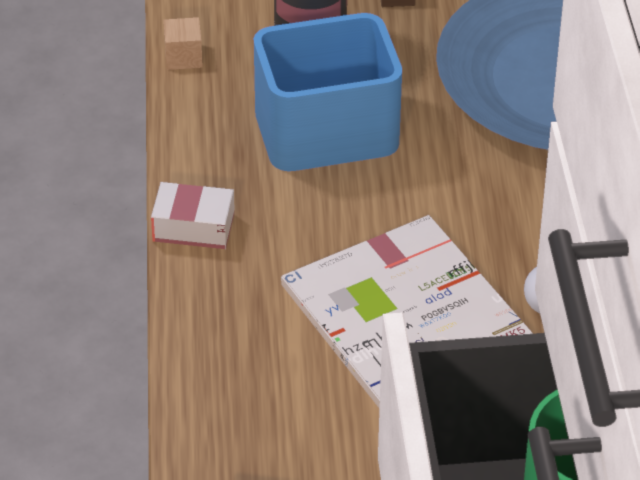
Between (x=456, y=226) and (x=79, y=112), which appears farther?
(x=79, y=112)

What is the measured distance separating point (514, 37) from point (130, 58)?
1036 millimetres

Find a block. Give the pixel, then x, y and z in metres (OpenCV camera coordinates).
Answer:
(182, 43), at (-0.124, -0.177, 2.144)

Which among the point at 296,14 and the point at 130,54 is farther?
the point at 130,54

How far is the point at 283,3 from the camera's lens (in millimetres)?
2123

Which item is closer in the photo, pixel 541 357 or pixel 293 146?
pixel 541 357

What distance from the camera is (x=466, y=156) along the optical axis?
2084mm

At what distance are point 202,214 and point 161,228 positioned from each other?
0.121ft

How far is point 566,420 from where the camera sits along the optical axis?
1298 mm

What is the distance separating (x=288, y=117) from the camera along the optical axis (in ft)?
6.644

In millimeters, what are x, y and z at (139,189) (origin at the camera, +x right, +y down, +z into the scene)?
(-224, -63, 2957)

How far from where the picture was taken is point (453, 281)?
196.3 centimetres

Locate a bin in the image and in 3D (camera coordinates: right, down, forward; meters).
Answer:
(330, 110), at (0.009, -0.110, 2.030)

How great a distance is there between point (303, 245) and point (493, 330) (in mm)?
187

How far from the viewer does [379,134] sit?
2063mm

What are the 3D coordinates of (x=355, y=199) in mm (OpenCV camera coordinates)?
(30, -35, 2045)

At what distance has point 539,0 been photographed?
2.213 metres

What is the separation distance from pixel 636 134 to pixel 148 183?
1.032 m

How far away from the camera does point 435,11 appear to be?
2.224 m
